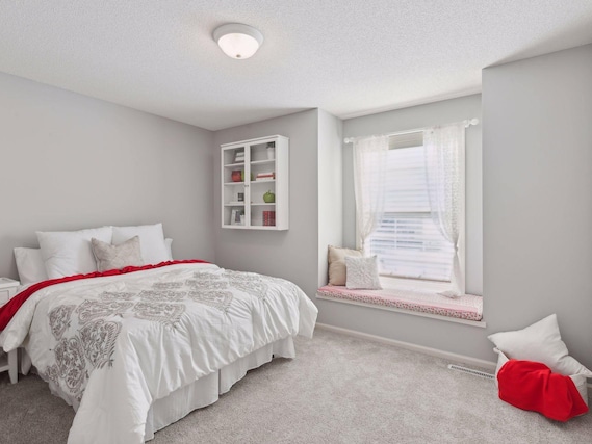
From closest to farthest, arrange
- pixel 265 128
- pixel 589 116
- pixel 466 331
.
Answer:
pixel 589 116, pixel 466 331, pixel 265 128

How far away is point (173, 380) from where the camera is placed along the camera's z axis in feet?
6.28

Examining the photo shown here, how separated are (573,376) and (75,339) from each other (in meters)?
3.04

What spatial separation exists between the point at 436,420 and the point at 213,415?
1.39 meters

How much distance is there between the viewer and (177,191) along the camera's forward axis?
171 inches

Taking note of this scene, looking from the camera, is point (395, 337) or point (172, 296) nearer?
point (172, 296)

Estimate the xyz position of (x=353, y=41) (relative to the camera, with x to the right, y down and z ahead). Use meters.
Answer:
(0.40, -1.27, 2.41)

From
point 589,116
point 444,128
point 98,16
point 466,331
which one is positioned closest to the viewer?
point 98,16

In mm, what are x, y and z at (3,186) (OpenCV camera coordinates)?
(-2505, -303, 2827)

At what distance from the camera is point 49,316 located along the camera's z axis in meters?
2.17

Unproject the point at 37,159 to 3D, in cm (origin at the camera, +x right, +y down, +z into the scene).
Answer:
(-237, -57, 304)

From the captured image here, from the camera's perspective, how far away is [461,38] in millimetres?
2416

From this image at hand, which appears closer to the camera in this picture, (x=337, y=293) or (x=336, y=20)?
(x=336, y=20)

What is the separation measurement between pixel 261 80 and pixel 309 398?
103 inches

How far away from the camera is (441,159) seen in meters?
3.63

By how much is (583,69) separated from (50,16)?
11.8ft

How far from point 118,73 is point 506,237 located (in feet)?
11.4

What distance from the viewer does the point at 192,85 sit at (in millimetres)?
3158

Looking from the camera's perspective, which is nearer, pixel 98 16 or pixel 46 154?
pixel 98 16

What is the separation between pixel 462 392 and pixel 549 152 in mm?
1890

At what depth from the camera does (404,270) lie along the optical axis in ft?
13.0

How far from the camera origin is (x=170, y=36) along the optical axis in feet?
7.55

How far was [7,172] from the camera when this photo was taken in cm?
285
